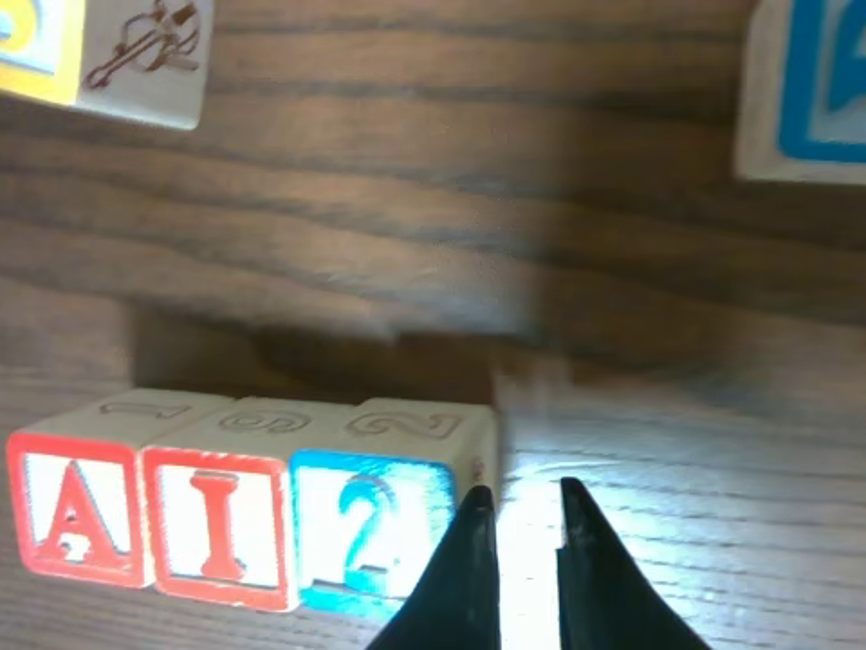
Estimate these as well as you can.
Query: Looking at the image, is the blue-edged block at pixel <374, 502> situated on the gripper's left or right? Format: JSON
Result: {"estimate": "left"}
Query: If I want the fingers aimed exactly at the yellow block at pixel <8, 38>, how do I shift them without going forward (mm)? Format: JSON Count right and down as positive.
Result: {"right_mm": -82, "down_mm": -74}
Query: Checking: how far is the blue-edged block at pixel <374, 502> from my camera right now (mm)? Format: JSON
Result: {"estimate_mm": 96}
